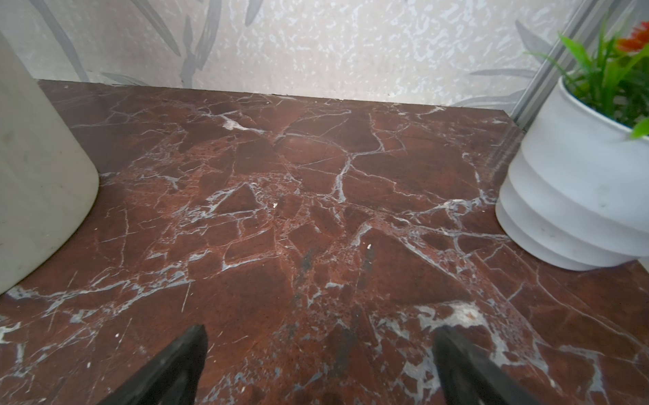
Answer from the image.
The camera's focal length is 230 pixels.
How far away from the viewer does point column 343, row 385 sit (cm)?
Maybe 14.7 cm.
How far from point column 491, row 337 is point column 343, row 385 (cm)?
Looks like 11.2 cm.
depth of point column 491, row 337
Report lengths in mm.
I'd estimate 170 mm.
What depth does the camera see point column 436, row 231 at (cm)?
It's roughly 22.9 cm from the lens.
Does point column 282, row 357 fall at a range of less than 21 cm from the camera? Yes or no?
Yes
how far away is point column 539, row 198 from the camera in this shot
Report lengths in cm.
I'd estimate 18.7 cm.
